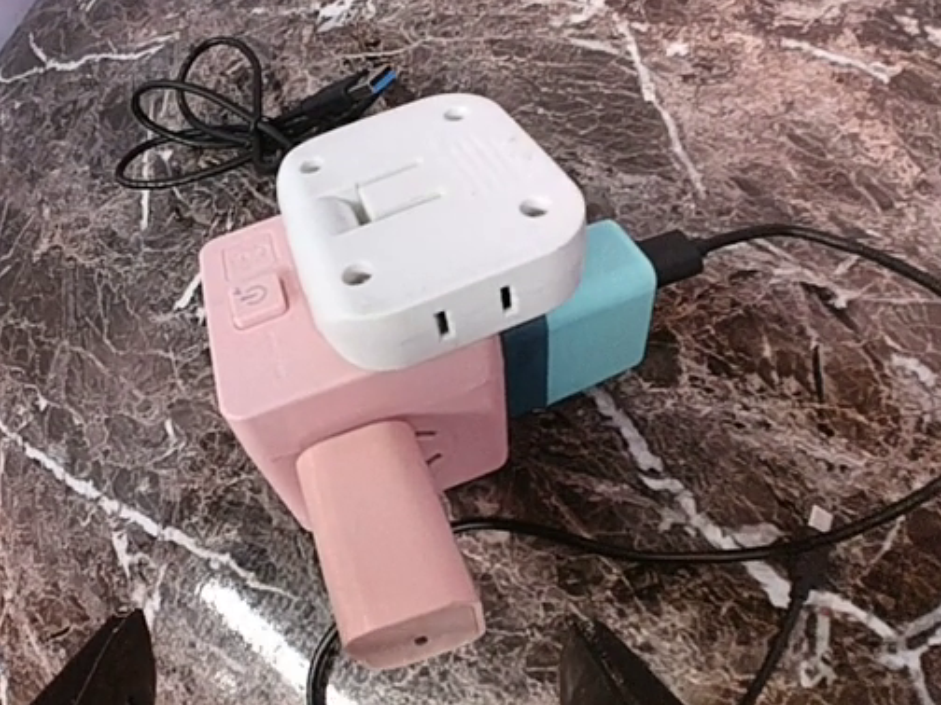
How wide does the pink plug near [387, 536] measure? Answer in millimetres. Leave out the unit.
26
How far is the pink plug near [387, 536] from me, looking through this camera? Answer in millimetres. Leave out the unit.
116
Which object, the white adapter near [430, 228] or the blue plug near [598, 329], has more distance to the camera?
blue plug
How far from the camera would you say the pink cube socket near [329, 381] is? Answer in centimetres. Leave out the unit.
12.3
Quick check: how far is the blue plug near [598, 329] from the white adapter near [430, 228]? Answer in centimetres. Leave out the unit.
5.6
